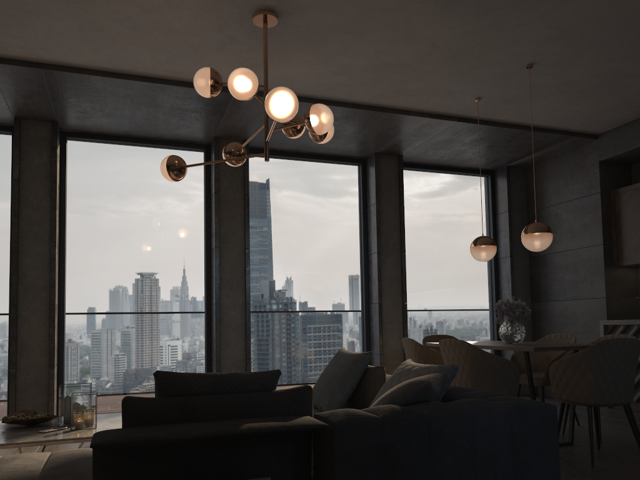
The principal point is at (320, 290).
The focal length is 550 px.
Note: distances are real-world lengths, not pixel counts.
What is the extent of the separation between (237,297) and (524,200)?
407 cm

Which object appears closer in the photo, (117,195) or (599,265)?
(117,195)

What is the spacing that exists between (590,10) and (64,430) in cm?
444

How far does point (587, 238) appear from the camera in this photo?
6405 millimetres

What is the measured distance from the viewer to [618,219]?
6.18 metres

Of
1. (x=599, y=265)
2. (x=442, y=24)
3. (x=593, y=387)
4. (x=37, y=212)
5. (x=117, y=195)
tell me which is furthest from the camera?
(x=599, y=265)

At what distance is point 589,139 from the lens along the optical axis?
247 inches

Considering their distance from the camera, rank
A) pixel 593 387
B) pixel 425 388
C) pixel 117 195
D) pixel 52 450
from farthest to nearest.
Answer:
1. pixel 117 195
2. pixel 52 450
3. pixel 593 387
4. pixel 425 388

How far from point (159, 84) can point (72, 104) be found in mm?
980

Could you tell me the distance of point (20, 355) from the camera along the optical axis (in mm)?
5214

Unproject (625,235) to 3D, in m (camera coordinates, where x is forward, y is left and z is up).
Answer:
(6.10, -3.37, 0.60)

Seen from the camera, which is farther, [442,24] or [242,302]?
[242,302]

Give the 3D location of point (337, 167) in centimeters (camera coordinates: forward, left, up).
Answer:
(675, -21, 151)

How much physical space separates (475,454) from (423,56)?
325cm

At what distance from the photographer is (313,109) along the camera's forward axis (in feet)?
11.2

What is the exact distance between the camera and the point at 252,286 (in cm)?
629

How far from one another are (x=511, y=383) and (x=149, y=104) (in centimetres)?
394

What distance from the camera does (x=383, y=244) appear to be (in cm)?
660

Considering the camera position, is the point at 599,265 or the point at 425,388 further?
the point at 599,265

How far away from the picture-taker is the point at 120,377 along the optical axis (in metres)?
5.75

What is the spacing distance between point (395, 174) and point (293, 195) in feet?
4.20

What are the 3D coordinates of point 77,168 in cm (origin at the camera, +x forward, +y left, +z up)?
(574, 253, 127)

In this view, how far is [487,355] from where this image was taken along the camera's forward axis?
12.9ft
